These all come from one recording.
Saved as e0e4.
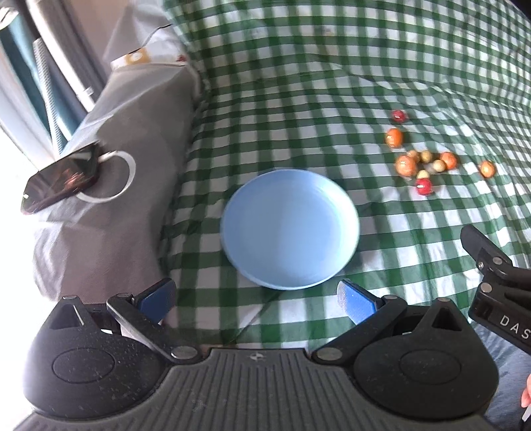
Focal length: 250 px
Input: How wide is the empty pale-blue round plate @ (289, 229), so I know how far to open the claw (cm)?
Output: The breadth of the empty pale-blue round plate @ (289, 229) is about 20.3 centimeters.
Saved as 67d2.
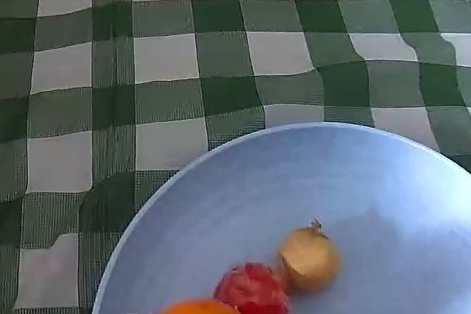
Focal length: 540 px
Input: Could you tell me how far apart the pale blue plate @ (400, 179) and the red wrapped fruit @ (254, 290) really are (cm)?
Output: As the crow flies, the pale blue plate @ (400, 179) to the red wrapped fruit @ (254, 290) is 8.9 centimeters.
